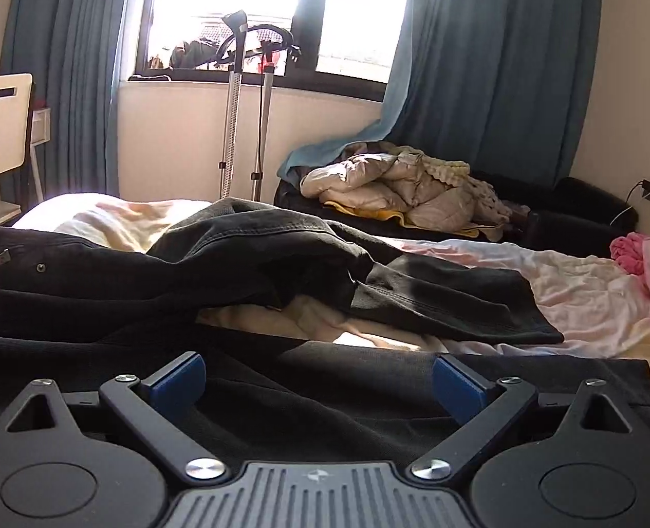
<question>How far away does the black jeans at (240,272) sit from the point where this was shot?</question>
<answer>Relative to the camera, the black jeans at (240,272) sits at a depth of 372 mm.</answer>
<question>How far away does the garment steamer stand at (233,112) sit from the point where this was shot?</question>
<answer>Relative to the camera, the garment steamer stand at (233,112) sits at a depth of 1336 mm.</answer>
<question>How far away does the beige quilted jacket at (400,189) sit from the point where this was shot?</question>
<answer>Relative to the camera, the beige quilted jacket at (400,189) sits at a depth of 1338 mm.</answer>
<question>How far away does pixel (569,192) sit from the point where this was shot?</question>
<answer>Relative to the camera, pixel (569,192) sits at a depth of 1756 mm.</answer>
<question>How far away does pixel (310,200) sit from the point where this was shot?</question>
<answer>Relative to the camera, pixel (310,200) sits at a depth of 1375 mm.</answer>
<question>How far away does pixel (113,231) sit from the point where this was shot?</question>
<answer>Relative to the camera, pixel (113,231) sits at a depth of 483 mm.</answer>
